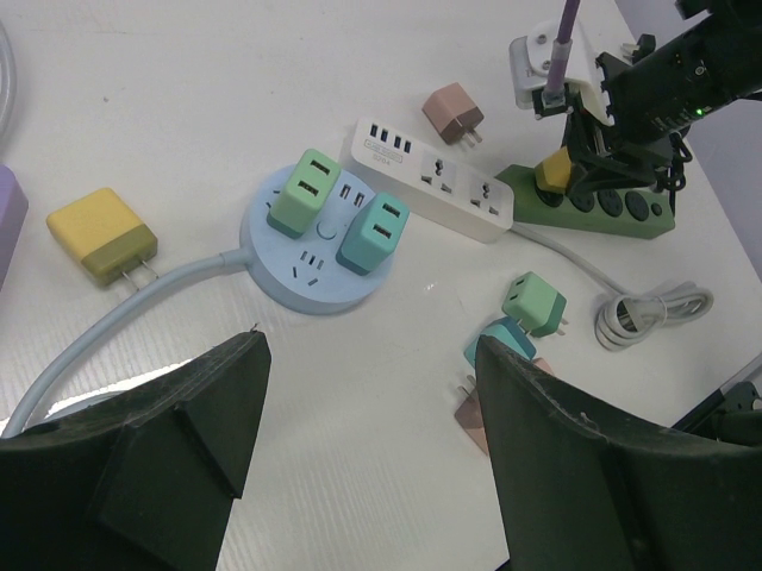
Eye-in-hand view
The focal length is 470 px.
[request] Is the statement 'the round blue socket hub @ x=298, y=273 is to the left of the gripper, as the camera sees it' true or false?
[reply] true
[request] Raising the minimum range of a depth filter until one of the green power strip @ x=623, y=213 or the round blue socket hub @ x=298, y=273 is dropped, which goes first?
[reply] the round blue socket hub
[request] To crop this photo so the white power strip @ x=441, y=189 stays in but the yellow plug @ x=97, y=228 is cut off, which side should I trim from, left or right?
[reply] left
[request] Which would survive longer if the image were gradually cropped from the left: the round blue socket hub @ x=298, y=273 or the green power strip @ x=623, y=213?
[reply] the green power strip
[request] Counting pixel columns from the left edge, does the yellow plug @ x=97, y=228 come after the middle column?
[reply] no
[request] Which piece, right or left, would the green power strip @ x=623, y=213 land in if the picture were sliced top to bottom at a point between the white power strip @ x=441, y=189 and the green power strip @ x=623, y=213?
[reply] right
